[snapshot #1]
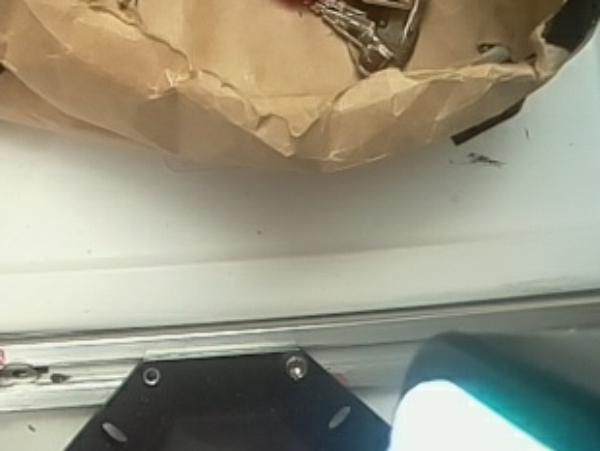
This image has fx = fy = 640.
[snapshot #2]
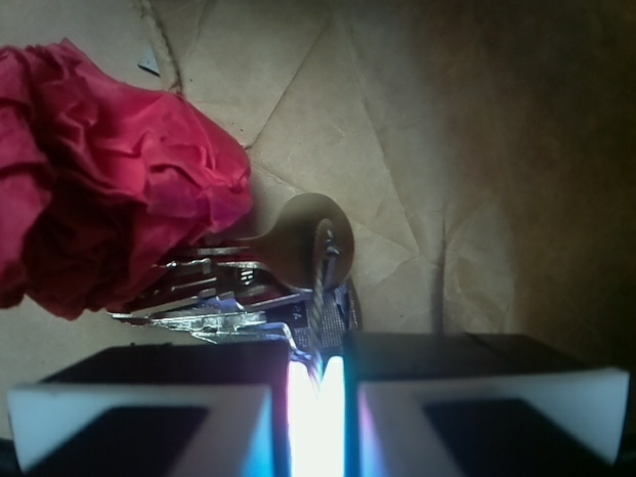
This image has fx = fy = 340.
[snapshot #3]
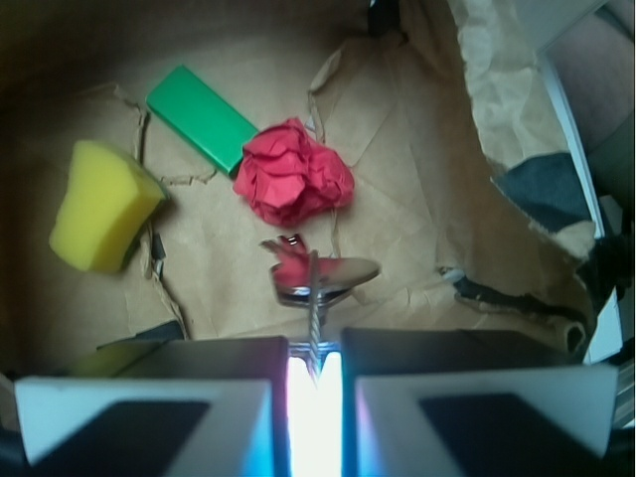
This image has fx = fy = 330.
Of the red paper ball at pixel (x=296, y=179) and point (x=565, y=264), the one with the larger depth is the red paper ball at pixel (x=296, y=179).
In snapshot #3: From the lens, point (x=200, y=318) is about 17.8 cm away.
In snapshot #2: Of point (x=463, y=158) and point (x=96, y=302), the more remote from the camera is point (x=463, y=158).
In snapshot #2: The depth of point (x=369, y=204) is 10.0 cm.
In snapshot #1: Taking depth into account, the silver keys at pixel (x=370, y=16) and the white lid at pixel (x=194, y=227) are 12.3 cm apart.
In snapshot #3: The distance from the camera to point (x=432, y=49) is 16.1 cm.
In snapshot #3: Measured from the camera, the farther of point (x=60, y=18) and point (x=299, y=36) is point (x=299, y=36).
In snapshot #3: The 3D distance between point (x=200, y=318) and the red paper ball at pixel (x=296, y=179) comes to 9.3 cm.
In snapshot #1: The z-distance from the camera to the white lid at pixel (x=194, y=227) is 28.4 cm.
